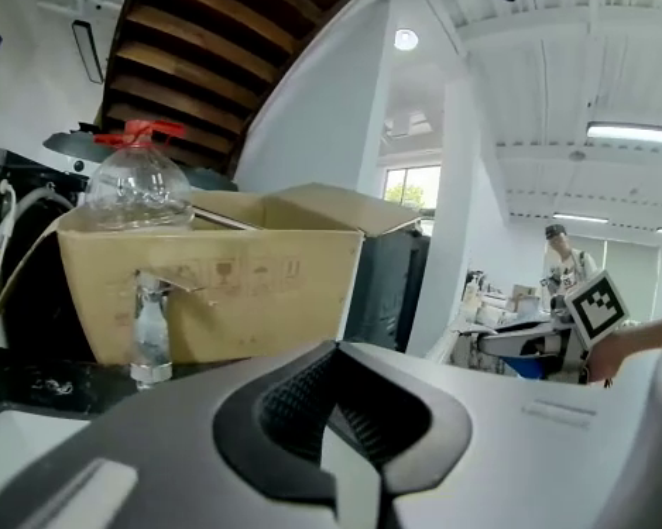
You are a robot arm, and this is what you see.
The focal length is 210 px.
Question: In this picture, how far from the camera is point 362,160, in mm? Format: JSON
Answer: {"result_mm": 776}

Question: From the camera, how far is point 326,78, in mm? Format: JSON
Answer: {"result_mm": 1015}

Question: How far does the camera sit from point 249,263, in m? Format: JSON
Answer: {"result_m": 0.330}

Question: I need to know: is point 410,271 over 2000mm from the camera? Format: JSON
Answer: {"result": false}

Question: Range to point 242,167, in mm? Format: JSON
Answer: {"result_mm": 1895}

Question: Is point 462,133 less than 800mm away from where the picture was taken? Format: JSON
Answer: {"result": false}

